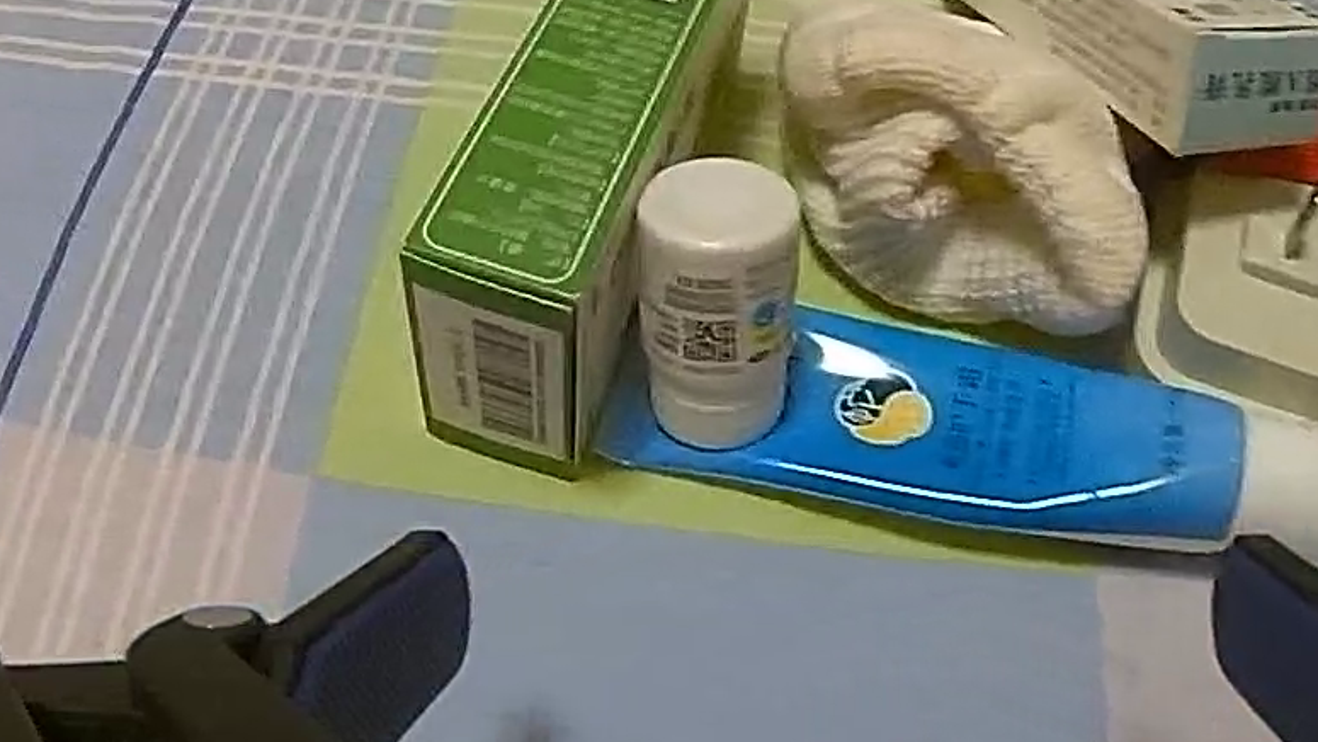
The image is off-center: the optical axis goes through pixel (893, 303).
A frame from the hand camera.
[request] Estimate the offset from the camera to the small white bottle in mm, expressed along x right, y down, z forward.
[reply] [-22, -4, 206]
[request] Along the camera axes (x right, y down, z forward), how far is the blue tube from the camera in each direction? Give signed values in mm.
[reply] [10, 34, 240]
